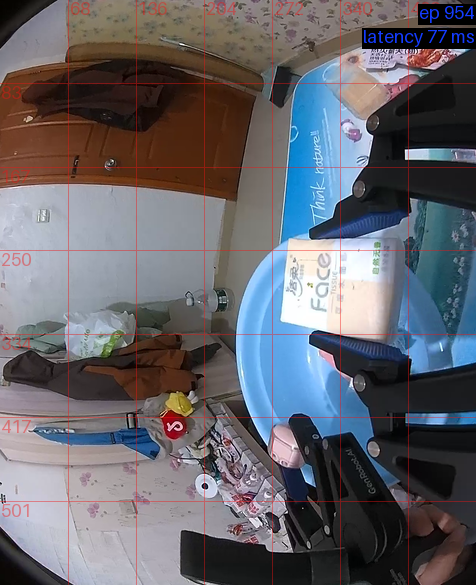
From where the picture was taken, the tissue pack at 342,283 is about 3.8 inches away.
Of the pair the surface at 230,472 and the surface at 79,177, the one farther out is the surface at 79,177.
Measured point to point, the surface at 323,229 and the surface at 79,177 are 59.0 inches apart.
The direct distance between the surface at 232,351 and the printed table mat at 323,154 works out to 60.0 inches.
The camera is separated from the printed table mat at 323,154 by 10.9 inches.
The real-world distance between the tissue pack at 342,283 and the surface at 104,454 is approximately 53.2 inches.
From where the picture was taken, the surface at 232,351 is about 65.1 inches away.
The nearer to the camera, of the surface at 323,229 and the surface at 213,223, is the surface at 323,229.
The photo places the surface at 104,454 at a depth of 32.9 inches.
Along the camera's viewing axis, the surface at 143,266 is 55.8 inches out.
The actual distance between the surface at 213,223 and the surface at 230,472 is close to 58.8 inches.
